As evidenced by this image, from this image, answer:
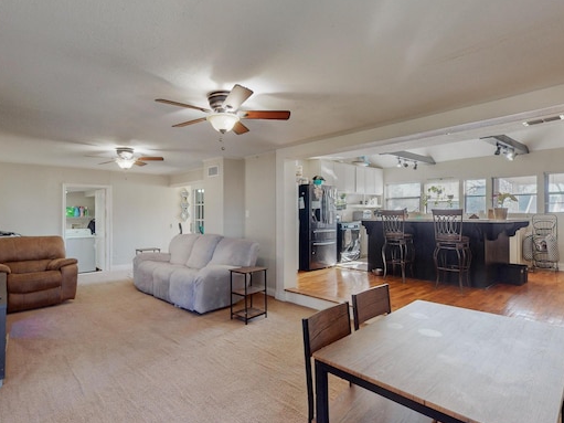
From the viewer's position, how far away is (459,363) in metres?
1.13

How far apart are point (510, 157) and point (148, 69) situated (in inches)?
257

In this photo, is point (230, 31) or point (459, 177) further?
point (459, 177)

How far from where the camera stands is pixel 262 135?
4.05 metres

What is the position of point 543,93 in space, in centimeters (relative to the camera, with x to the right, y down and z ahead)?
(211, -95, 238)

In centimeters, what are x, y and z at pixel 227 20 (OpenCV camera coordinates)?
(-28, -100, 167)

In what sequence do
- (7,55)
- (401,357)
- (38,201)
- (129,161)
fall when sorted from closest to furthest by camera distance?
(401,357) < (7,55) < (129,161) < (38,201)

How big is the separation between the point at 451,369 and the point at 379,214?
4308 mm

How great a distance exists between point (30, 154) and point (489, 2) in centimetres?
653

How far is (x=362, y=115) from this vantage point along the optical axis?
10.5ft

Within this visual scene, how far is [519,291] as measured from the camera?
4.29 metres

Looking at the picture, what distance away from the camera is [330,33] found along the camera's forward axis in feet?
5.73

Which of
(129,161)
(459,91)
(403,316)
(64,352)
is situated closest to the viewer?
(403,316)

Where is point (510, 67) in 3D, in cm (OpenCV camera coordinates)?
(159, -100, 208)

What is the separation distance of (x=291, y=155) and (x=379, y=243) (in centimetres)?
243

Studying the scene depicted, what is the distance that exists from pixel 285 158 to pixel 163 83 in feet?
7.93

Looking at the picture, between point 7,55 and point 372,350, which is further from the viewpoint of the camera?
point 7,55

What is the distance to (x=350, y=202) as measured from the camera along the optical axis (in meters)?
7.96

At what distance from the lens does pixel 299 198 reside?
635cm

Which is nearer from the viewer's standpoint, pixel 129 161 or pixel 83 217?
pixel 129 161

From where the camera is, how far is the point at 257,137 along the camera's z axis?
13.7 ft

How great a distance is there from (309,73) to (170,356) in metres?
2.75

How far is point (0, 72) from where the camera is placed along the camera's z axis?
2354mm
